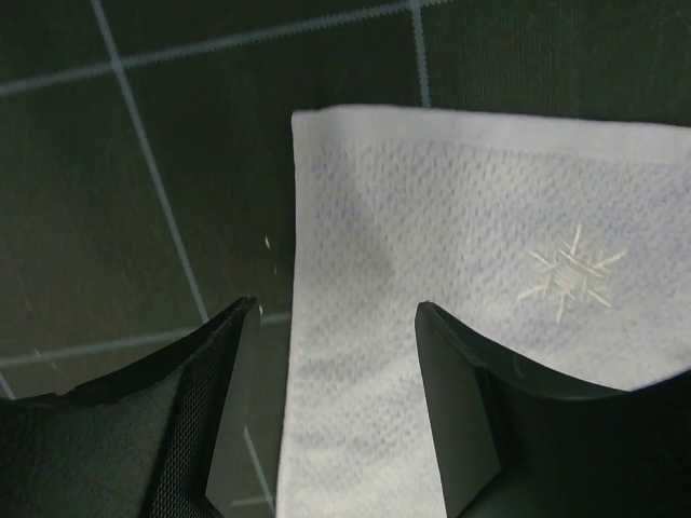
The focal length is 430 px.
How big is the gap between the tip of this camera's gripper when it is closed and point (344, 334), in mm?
42

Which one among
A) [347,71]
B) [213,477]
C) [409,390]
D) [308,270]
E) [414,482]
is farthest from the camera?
[414,482]

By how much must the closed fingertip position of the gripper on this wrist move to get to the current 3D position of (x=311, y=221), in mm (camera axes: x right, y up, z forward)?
(-11, 34, 19)

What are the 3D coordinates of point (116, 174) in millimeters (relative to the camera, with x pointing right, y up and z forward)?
(-88, 33, 161)

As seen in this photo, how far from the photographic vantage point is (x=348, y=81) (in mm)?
149

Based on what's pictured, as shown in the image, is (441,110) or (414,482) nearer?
(441,110)

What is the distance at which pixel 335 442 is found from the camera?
0.213m

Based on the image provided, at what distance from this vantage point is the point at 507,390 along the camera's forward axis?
0.234 ft

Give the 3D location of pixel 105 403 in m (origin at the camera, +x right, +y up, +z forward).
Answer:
(-0.036, -0.021, 0.062)

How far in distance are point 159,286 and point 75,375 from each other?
6.6 cm

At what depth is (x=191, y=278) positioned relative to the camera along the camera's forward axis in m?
0.178

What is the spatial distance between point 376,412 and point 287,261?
3.48 inches

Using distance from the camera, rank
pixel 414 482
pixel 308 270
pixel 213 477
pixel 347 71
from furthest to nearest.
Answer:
1. pixel 414 482
2. pixel 308 270
3. pixel 347 71
4. pixel 213 477

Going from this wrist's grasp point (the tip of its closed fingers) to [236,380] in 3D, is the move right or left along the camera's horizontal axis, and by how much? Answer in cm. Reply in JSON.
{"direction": "left", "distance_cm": 2.8}

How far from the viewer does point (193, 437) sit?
8.6 cm

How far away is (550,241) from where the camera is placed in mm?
172

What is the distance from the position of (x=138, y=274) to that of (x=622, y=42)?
20.2 cm

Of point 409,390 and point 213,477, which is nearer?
point 213,477

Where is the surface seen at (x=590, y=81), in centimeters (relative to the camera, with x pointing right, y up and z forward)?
(8.7, 6.4, 14.9)

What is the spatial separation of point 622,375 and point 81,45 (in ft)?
0.856

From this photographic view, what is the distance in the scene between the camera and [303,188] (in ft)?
0.537

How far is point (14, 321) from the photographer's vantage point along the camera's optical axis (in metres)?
0.186

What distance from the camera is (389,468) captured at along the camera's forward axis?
0.220 m

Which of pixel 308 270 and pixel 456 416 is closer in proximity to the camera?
pixel 456 416

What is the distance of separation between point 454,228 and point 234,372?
0.331 feet

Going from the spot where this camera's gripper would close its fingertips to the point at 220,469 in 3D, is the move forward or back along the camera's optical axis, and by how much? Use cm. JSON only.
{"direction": "back", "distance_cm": 4.5}

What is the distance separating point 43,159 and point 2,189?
0.073 ft
